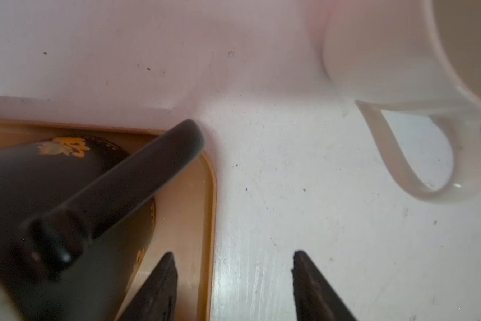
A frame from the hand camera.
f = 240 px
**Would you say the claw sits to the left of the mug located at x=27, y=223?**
no

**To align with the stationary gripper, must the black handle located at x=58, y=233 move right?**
yes

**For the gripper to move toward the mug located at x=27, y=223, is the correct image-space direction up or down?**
up

